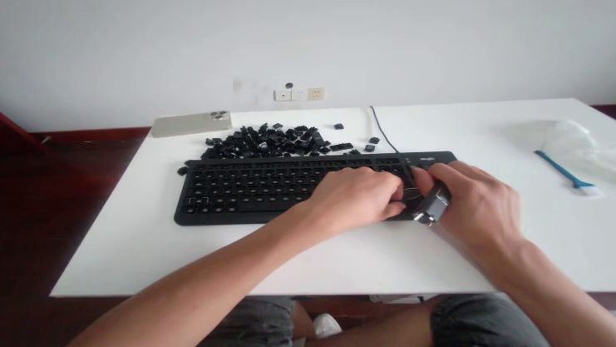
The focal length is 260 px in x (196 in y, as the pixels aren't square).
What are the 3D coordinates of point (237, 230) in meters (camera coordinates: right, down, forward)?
(-0.091, 0.096, 0.326)

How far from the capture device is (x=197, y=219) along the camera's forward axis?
13.27 inches

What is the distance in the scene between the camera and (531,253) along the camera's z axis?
0.973 ft

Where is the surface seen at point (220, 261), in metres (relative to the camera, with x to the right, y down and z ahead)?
(-0.084, 0.111, 0.242)

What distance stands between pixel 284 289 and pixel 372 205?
0.527 ft

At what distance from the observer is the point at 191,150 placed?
0.448 m

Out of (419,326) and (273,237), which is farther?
(419,326)

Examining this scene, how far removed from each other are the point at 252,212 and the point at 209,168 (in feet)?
0.416

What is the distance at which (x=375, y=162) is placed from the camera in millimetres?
426

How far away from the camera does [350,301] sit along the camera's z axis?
964mm

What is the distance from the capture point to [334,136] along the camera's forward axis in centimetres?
49.1

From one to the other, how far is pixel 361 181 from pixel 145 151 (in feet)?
1.312

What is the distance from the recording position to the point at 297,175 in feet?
1.317

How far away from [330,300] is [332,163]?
886 millimetres

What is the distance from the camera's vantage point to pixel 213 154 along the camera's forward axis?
0.443m

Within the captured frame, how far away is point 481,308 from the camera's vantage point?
0.457 metres

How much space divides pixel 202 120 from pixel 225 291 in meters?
0.429

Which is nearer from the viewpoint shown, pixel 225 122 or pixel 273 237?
pixel 273 237

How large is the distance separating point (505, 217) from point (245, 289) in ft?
0.939

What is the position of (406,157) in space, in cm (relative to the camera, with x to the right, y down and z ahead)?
(15.3, -3.4, 43.3)
